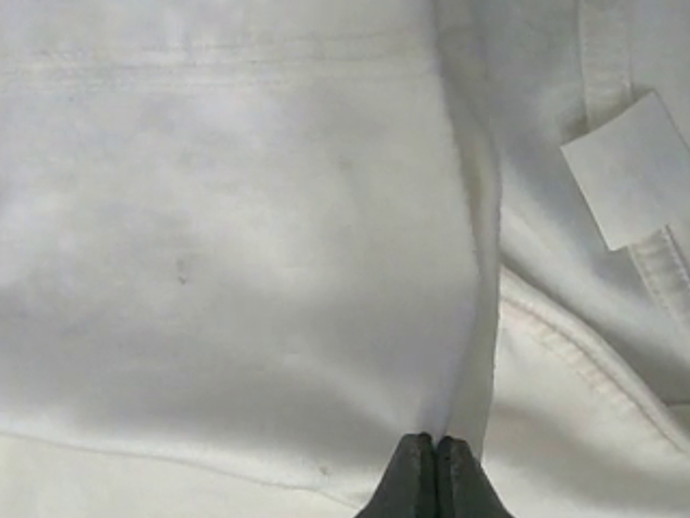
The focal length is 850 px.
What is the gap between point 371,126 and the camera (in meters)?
0.169

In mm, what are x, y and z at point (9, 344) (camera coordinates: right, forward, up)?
(-83, 219, -22)

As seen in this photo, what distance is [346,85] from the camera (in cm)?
16.8

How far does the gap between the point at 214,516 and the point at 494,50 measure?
199 mm

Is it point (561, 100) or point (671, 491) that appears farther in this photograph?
point (671, 491)

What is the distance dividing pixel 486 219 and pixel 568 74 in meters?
0.044

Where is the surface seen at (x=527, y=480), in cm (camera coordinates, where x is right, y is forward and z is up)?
(5.2, 23.3, -6.3)

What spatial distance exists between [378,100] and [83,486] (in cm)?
21.5

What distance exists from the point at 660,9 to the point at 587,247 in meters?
0.058

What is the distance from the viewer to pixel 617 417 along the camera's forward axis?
8.86 inches

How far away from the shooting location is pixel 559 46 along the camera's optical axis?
185mm

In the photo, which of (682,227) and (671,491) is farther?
(671,491)

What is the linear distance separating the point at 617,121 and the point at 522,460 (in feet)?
0.326

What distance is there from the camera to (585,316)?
0.714ft

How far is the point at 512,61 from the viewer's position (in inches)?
7.49

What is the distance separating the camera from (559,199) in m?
0.202

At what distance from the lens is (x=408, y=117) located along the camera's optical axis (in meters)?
0.165

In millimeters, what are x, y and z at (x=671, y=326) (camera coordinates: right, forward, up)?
(84, 210, -17)

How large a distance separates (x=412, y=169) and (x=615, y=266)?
6.8 cm

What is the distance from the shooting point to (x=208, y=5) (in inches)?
6.77
